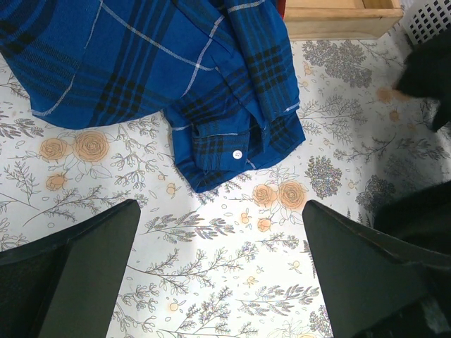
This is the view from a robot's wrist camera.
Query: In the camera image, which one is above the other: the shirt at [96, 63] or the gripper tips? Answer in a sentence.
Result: In the camera image, the shirt at [96, 63] is above the gripper tips.
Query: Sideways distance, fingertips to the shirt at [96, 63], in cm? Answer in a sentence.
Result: Laterally, the shirt at [96, 63] lies away from the gripper tips by 10 centimeters to the left.
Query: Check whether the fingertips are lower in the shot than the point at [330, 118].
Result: Yes.
